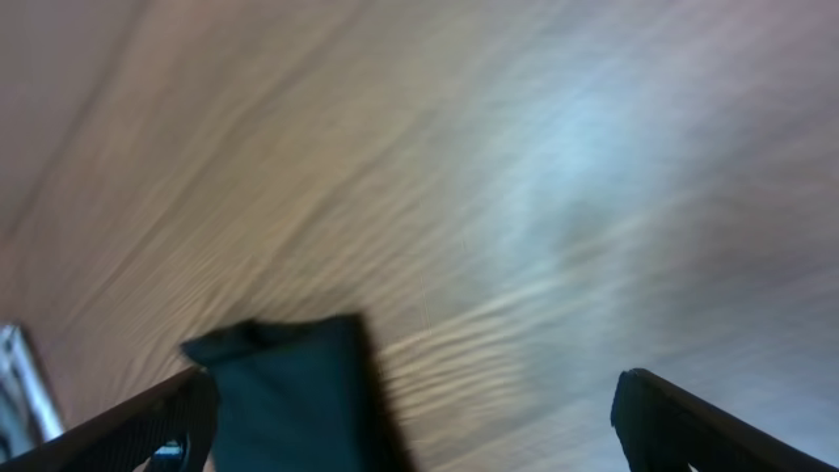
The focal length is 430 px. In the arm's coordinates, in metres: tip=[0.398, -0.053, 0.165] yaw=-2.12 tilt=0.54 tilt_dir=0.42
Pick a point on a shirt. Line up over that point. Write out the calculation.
Shirt: at (300, 392)
Going straight down, the gripper lands at: (549, 260)
Error right in the image: about -0.161 m
Error up in the image: about -0.104 m
Image right, in the arm's axes = (cos(yaw), sin(yaw)) = (cos(-2.12), sin(-2.12)) = (-0.522, -0.853)
Image up, in the arm's axes = (-sin(yaw), cos(yaw)) = (0.853, -0.522)
Move = error right * image right + error up * image up = -0.161 * (-0.522, -0.853) + (-0.104) * (0.853, -0.522) = (-0.005, 0.192) m
New position = tip + move = (0.398, -0.053) + (-0.005, 0.192) = (0.393, 0.139) m
Length of the move = sqrt((-0.005)^2 + 0.192^2) = 0.192 m
Lined up to begin with (within 0.02 m)? 0.192 >= 0.02, so no
